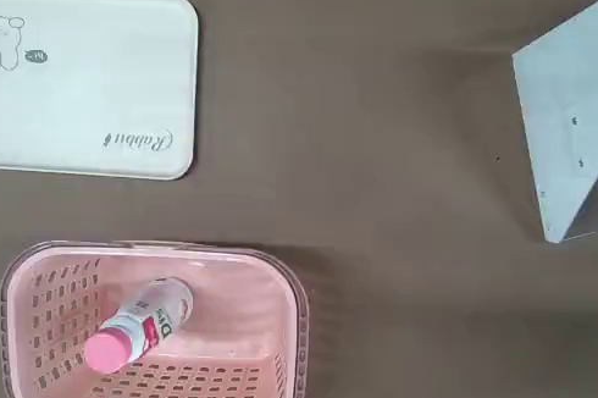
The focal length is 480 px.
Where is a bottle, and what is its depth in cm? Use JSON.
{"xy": [137, 325], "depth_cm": 45.8}
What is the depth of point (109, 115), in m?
0.593
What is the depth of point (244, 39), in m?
0.580
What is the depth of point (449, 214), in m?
0.608
